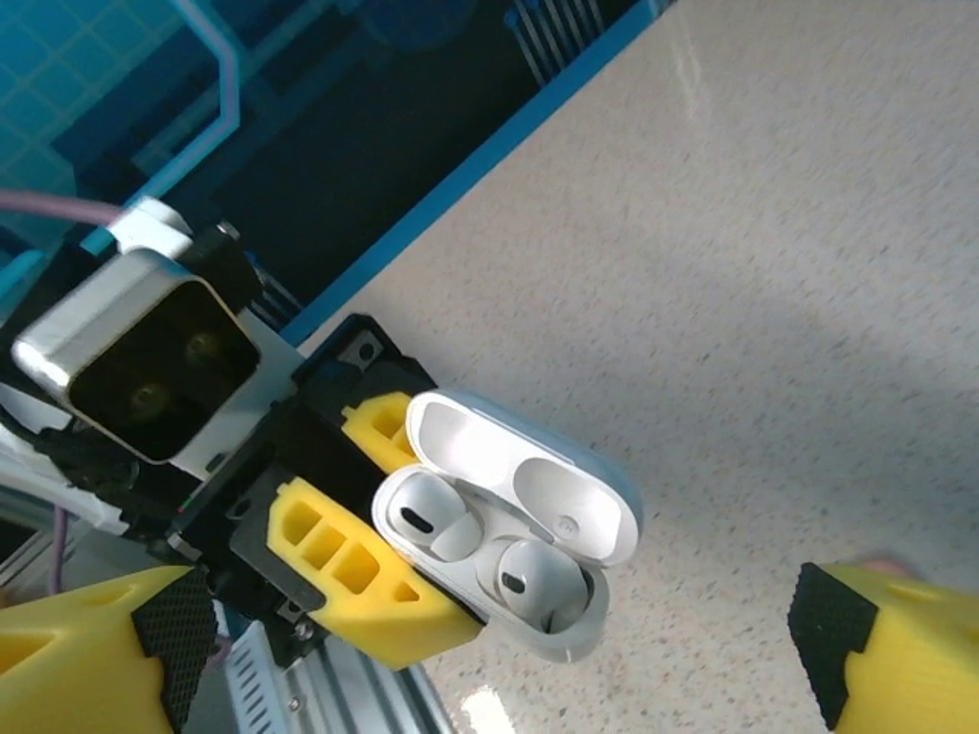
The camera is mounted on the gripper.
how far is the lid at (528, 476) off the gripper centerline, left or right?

0.6 cm to the right

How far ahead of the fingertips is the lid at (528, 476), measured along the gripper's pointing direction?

Roughly 3.7 cm

